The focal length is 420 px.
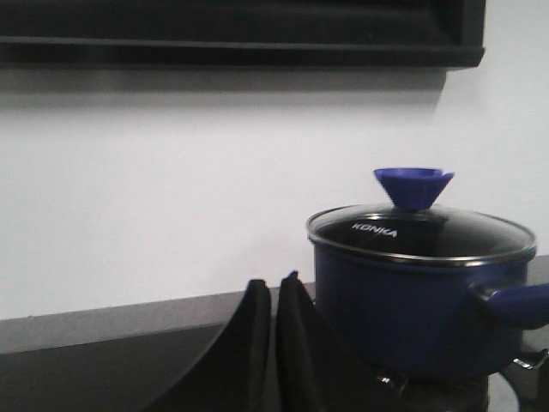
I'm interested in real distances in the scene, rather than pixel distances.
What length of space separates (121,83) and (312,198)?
290 millimetres

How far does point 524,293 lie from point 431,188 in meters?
0.100

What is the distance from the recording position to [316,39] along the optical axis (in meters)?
0.525

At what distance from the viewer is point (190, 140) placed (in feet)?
1.792

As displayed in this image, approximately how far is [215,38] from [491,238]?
1.184ft

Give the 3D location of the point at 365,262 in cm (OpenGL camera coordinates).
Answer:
(5.9, -4.8, -27.7)

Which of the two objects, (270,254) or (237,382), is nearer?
(237,382)

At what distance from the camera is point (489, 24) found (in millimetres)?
637

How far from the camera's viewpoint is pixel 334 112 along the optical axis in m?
0.590

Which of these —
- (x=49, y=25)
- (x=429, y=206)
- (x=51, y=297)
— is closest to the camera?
(x=429, y=206)

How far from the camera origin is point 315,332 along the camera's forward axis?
80mm

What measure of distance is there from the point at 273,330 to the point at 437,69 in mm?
453

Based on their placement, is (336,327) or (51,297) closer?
(336,327)

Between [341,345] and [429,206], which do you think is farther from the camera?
[429,206]

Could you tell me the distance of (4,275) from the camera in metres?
0.515

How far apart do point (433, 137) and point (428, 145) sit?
0.014 m

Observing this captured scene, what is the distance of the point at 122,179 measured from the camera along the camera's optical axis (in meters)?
0.532

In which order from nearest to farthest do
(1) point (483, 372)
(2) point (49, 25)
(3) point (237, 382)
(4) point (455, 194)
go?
(3) point (237, 382) < (1) point (483, 372) < (2) point (49, 25) < (4) point (455, 194)

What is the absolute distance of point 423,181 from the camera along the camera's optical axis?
30.6 cm

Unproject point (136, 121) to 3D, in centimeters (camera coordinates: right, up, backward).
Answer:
(-17.2, 8.4, -52.8)

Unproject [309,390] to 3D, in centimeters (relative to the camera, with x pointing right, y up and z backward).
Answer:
(0.5, -3.0, -6.2)

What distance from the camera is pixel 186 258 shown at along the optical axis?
0.565m

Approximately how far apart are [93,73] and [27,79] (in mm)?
72
